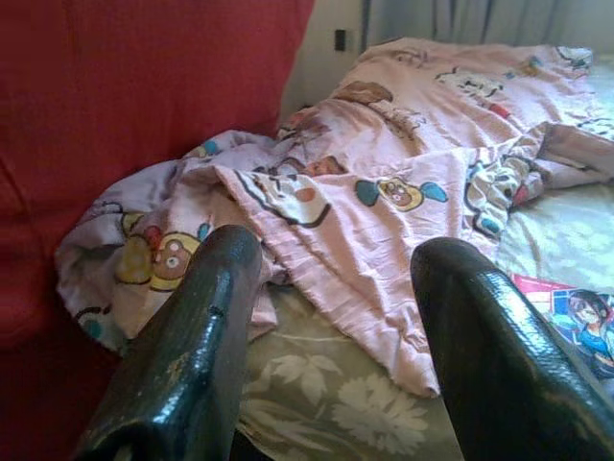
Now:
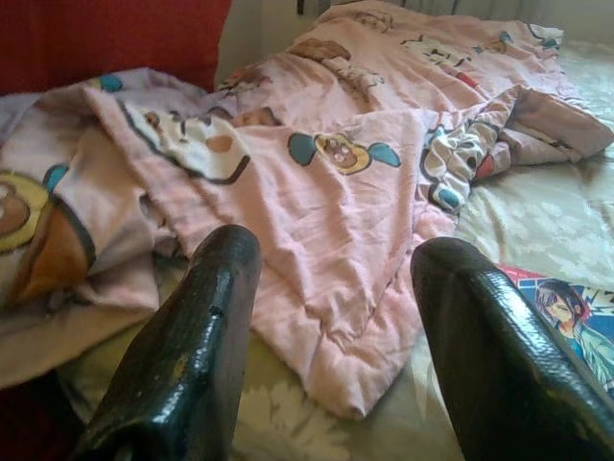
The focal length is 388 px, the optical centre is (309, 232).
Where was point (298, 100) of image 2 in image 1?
[355, 145]
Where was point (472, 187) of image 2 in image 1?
[510, 213]
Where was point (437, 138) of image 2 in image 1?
[477, 174]
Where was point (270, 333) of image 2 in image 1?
[361, 339]
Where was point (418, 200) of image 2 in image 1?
[464, 228]
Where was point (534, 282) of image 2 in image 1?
[566, 293]
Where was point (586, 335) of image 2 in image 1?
[610, 334]
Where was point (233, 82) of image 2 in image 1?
[292, 127]
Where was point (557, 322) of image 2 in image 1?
[586, 324]
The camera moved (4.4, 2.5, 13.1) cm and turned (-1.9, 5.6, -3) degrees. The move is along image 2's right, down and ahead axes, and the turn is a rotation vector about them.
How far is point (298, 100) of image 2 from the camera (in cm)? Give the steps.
Match in image 1: (355, 145)
Lens distortion: small
Corrected for the turn = (355, 145) rotated by (1.9, -5.6, 3) degrees = (322, 134)
Disparity in y = 134 - 100 = 34 px
Pixels from centre = 134 - 232 = -98 px
Depth = (focal length * move down - pixels from centre * move ahead) / disparity = (388 * 2.5 - (-98) * 13.1) / 34 = (970 - (-1283.8)) / 34 = 2253.8 / 34 = 66.3 cm
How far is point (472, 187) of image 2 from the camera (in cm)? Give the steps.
Match in image 1: (510, 213)
Lens distortion: small
Corrected for the turn = (510, 213) rotated by (1.9, -5.6, 3) degrees = (465, 210)
Disparity in y = 210 - 187 = 23 px
Pixels from centre = 210 - 232 = -22 px
Depth = (focal length * move down - pixels from centre * move ahead) / disparity = (388 * 2.5 - (-22) * 13.1) / 23 = (970 - (-288.2)) / 23 = 1258.2 / 23 = 54.7 cm
